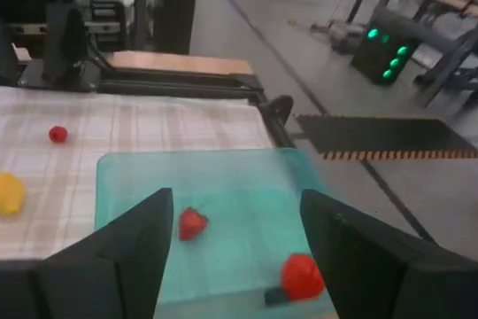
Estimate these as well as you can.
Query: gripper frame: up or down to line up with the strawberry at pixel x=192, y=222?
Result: down
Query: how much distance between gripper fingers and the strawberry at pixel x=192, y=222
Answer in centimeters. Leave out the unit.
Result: 21.7
